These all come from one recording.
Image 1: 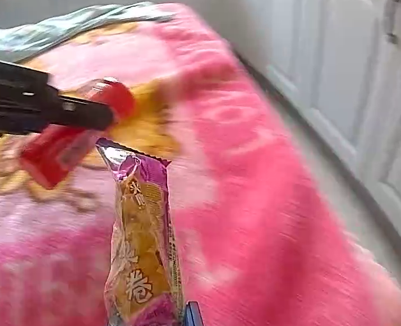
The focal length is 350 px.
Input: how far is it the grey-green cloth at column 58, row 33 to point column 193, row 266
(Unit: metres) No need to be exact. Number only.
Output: 0.55
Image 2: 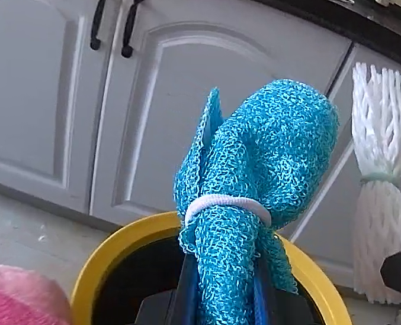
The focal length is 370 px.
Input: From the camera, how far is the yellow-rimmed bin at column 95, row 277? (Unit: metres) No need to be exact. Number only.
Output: 0.30
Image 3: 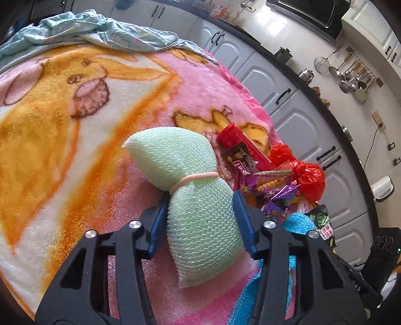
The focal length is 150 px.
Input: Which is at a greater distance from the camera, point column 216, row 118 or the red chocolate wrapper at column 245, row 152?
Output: point column 216, row 118
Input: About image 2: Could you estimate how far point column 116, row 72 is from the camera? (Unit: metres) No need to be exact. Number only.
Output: 0.65
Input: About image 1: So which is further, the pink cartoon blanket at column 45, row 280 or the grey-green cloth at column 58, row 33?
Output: grey-green cloth
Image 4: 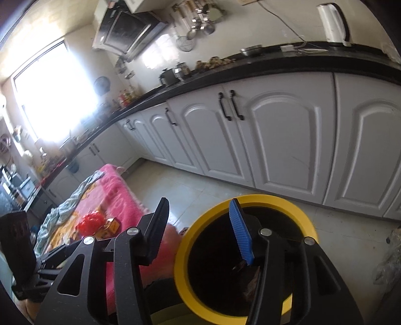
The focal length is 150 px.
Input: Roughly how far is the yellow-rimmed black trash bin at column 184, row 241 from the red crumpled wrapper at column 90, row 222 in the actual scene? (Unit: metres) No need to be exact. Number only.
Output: 0.24
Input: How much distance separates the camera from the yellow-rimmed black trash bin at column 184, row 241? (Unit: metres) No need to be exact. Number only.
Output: 0.30
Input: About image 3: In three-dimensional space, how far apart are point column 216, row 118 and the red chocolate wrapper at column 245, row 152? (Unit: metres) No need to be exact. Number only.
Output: 0.09
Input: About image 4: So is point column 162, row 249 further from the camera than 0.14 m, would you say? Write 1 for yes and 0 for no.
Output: 1
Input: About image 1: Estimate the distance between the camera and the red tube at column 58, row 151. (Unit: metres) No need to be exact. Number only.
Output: 0.20
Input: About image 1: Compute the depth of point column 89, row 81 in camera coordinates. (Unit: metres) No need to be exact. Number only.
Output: 0.41
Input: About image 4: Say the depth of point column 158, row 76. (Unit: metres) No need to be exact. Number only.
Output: 1.48
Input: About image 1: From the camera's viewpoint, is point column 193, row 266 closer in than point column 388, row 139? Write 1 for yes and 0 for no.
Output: 1
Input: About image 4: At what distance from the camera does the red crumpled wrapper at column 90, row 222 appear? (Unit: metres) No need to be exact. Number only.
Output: 0.30
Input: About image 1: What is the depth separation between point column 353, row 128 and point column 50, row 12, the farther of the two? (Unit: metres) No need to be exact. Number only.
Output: 0.54
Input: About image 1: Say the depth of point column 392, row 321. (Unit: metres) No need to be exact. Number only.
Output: 0.17
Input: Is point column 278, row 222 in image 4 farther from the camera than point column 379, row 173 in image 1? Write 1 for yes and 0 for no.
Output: 0
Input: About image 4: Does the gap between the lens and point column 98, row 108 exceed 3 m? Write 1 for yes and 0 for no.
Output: 0
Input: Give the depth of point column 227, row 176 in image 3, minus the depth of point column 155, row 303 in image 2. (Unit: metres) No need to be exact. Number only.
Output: 0.09
